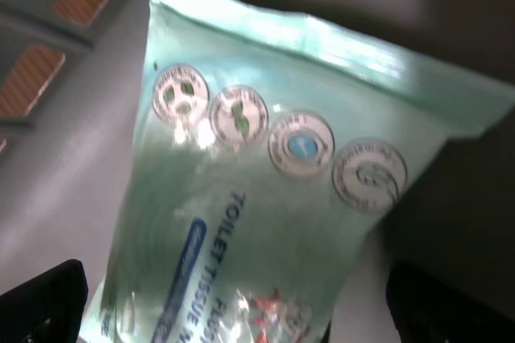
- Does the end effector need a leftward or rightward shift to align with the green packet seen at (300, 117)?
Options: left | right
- right
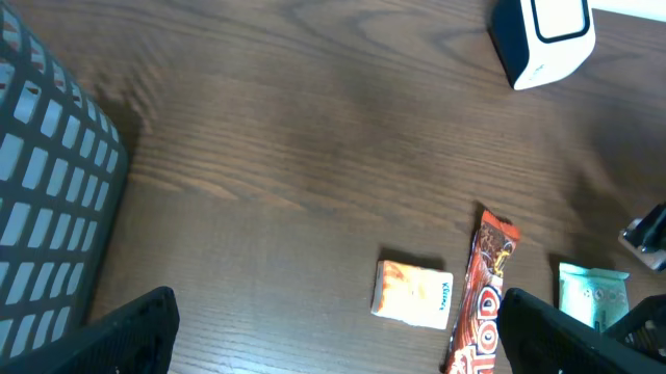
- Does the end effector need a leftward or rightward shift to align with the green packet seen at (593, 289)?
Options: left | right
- right
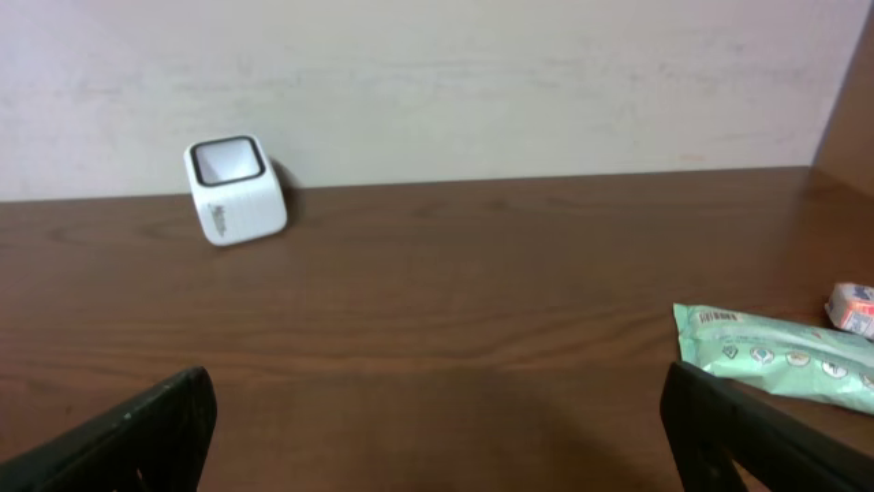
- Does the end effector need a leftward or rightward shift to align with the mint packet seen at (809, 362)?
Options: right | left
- right
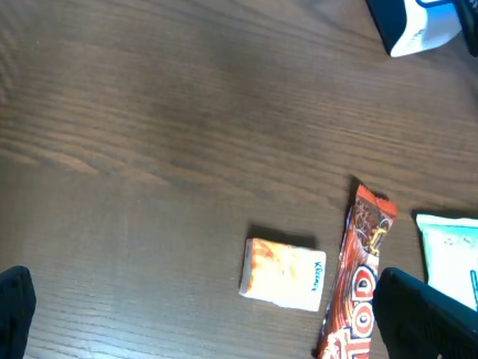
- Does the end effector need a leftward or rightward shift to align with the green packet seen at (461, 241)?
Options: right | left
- right
